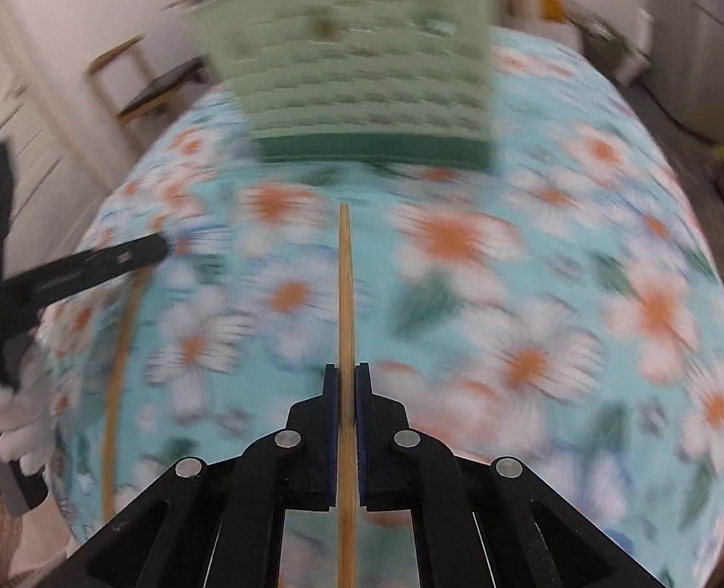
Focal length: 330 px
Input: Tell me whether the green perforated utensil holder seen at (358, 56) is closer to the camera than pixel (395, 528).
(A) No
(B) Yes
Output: A
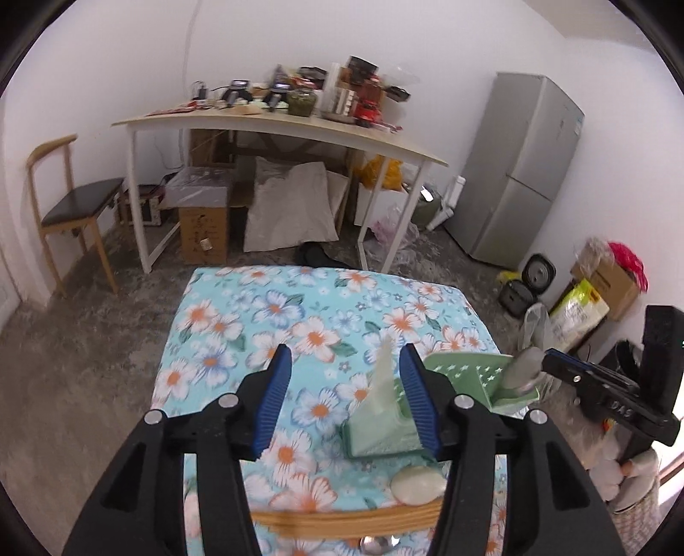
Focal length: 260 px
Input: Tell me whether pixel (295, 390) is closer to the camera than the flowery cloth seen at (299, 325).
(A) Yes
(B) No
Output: A
